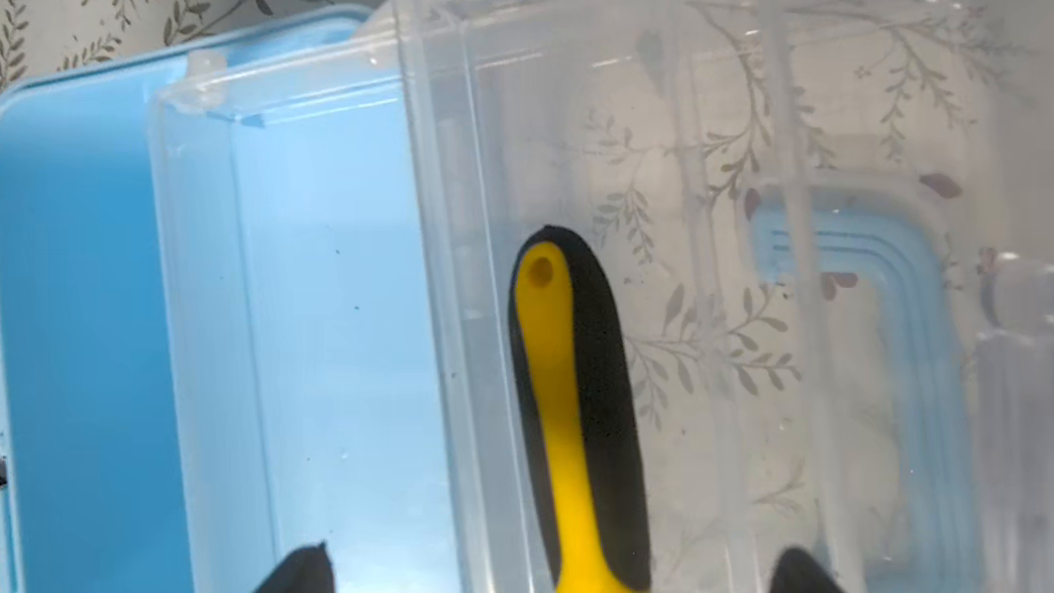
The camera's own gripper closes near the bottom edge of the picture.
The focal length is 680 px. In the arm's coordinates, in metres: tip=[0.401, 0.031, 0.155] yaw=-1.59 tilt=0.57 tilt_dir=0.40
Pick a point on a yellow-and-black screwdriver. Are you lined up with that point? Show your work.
Yellow-and-black screwdriver: pixel (567, 343)
Going straight down, the gripper lands at: (573, 526)
Error right in the image ≈ -0.001 m
Error up in the image ≈ 0.029 m
Image right, in the arm's axes = (cos(yaw), sin(yaw)) = (cos(-1.59), sin(-1.59)) = (-0.019, -1.000)
Image up, in the arm's axes = (-sin(yaw), cos(yaw)) = (1.000, -0.019)
Move = error right × image right + error up × image up = -0.001 × (-0.019, -1.000) + 0.029 × (1.000, -0.019) = (0.029, 0.000) m
Target = tip + move = (0.401, 0.031) + (0.029, 0.000) = (0.430, 0.031) m
Length of the move = √(0.029² + 0.000²) = 0.029 m
Lined up (within 0.02 m)? 0.029 ≥ 0.02, so no
